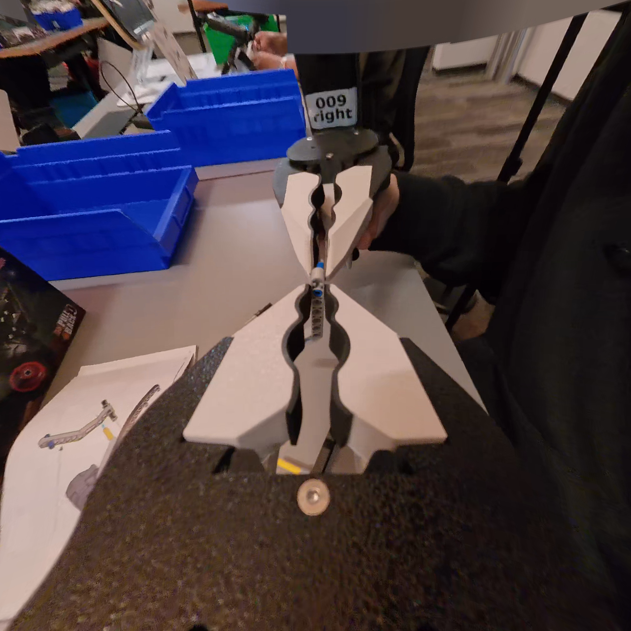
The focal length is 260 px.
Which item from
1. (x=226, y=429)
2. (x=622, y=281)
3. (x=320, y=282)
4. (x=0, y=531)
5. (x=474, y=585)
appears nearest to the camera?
(x=474, y=585)

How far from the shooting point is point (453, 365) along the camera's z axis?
26.3 centimetres

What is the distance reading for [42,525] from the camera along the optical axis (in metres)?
0.198

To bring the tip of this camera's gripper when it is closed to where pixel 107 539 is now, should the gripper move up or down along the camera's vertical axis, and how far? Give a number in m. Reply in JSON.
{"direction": "down", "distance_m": 0.055}

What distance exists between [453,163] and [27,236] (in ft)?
7.588

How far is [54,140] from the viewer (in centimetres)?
55.3

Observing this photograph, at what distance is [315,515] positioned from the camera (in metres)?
0.049

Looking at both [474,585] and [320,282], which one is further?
[320,282]

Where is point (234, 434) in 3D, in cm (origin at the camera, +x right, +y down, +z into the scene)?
(-2.0, 2.9, 6.5)

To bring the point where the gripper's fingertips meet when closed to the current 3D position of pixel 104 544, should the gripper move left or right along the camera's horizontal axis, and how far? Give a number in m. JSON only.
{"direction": "left", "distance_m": 0.038}

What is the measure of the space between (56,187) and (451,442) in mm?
668

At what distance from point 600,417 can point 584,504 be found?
2.27 inches

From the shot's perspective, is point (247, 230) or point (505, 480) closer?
point (505, 480)

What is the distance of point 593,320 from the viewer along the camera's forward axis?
0.182 meters

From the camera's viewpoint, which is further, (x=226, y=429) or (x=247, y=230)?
(x=247, y=230)

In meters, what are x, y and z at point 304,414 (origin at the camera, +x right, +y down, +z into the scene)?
(-0.010, 0.092, 0.247)

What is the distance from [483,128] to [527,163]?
63.3cm

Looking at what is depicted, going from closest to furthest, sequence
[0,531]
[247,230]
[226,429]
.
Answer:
1. [226,429]
2. [0,531]
3. [247,230]

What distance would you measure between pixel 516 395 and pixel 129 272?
1.560 ft

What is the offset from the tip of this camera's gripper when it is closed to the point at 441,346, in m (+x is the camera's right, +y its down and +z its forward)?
(0.132, 0.047, 0.124)

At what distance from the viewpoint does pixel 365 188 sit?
0.178 metres

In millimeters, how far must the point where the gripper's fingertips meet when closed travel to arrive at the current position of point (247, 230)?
309

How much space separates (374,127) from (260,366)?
109.7 cm

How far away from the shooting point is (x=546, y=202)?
235 mm

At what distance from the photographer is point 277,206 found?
0.450 meters

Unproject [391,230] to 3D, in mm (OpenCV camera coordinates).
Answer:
(85, -96, 298)

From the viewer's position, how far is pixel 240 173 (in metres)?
0.534
